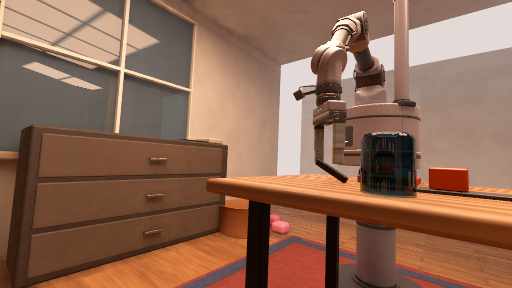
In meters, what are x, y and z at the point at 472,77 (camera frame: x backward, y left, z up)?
(-3.765, -3.588, 1.102)

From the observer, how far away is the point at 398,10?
0.956 meters

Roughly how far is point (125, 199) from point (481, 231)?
1.938 meters

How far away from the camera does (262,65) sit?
4014 mm

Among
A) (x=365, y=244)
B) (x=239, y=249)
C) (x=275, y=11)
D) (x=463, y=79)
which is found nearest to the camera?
(x=365, y=244)

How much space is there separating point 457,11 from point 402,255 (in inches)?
115.87

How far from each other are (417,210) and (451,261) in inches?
93.73

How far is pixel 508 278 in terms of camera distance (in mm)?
1679

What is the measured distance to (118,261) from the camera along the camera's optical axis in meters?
1.684

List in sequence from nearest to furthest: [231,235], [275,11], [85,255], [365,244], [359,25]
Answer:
1. [359,25]
2. [365,244]
3. [85,255]
4. [231,235]
5. [275,11]

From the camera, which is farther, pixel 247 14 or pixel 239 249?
pixel 247 14

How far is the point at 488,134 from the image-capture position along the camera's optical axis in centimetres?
359.1

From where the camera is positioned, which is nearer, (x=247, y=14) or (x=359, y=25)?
(x=359, y=25)

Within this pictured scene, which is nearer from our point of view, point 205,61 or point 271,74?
point 205,61

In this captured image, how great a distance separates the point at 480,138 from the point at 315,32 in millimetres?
3152

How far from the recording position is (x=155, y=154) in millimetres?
1896

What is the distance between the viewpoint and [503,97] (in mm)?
3520

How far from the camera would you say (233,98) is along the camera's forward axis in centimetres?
344.6

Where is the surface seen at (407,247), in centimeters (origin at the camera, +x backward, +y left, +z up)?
(-223.2, -148.9, -101.7)

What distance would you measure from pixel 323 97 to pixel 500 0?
11.721 feet

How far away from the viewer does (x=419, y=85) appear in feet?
13.838

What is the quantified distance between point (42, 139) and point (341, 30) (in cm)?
171.1

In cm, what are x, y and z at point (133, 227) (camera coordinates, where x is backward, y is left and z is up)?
(-175.5, 94.6, -64.5)
